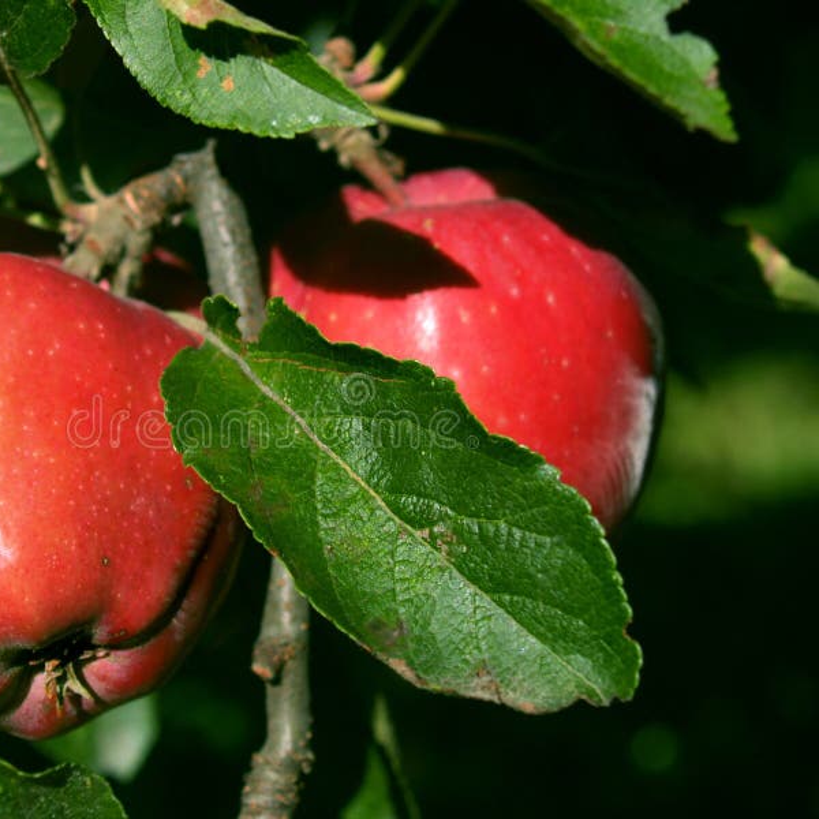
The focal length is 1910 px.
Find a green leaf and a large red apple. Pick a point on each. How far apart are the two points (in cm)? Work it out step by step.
Green leaf: pixel (404, 516), depth: about 27.9 cm
Large red apple: pixel (2, 496), depth: about 27.9 cm
Gap across the image: about 5.9 cm
Depth gap = 27.9 - 27.9 = 0.0 cm
Total distance = sqrt(gap across the image^2 + depth gap^2) = sqrt(5.9^2 + 0.0^2) = 5.9 cm
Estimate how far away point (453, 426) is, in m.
0.276
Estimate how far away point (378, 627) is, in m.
0.274
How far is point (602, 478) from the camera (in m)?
0.321
